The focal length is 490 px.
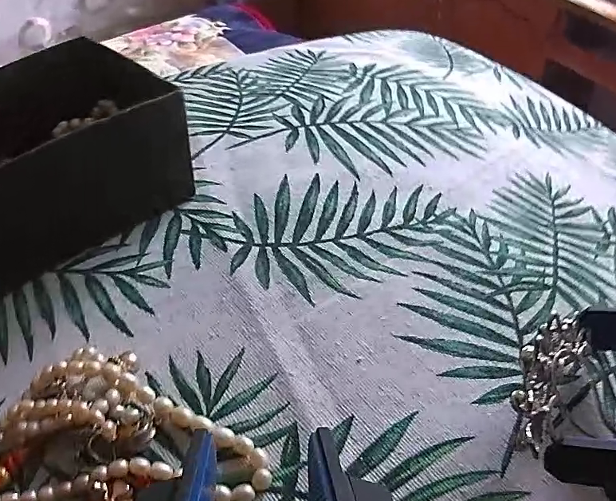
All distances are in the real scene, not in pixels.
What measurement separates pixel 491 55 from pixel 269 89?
1.20 metres

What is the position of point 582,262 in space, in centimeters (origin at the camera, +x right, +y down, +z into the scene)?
(13.2, 0.1, 21.0)

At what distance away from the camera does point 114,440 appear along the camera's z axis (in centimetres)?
12.9

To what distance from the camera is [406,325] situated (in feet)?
0.58

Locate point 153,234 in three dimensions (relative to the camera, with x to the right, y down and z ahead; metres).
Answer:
(-0.067, -0.008, 0.207)

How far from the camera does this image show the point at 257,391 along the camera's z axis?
15.4 cm

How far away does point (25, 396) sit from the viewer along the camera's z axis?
140mm

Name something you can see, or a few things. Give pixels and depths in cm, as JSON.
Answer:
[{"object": "black box", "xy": [41, 170], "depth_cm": 16.2}]

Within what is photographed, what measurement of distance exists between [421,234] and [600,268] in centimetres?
9.3

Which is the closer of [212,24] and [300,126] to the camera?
[300,126]

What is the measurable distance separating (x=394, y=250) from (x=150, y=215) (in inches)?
4.27

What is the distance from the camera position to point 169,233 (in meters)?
0.21

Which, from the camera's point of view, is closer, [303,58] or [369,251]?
[369,251]

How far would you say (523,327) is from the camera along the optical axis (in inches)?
7.04

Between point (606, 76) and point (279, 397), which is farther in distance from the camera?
point (606, 76)

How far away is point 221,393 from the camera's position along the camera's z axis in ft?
0.50

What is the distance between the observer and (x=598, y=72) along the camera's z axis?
1030mm

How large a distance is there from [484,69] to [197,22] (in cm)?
115.4
